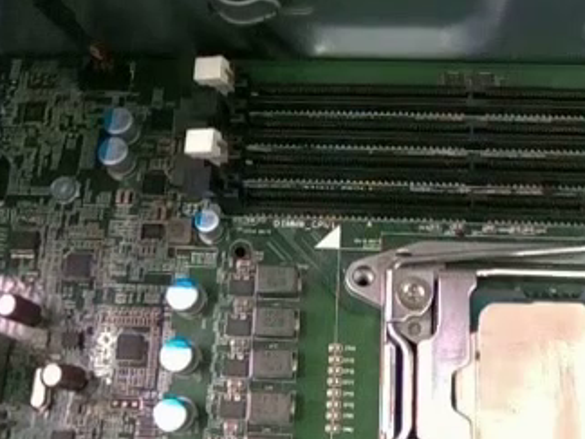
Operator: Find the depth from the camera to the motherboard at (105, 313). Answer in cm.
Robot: The motherboard at (105, 313) sits about 18.8 centimetres away.
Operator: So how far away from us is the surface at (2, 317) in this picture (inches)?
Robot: I'd say 7.0 inches.
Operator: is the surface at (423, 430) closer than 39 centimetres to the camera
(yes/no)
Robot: yes
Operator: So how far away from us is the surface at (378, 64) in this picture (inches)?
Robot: The depth is 7.9 inches.
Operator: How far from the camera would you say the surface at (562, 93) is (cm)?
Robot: The camera is 19.2 centimetres from the surface at (562, 93).
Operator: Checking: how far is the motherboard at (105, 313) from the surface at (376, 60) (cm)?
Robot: Close to 10.1 centimetres.
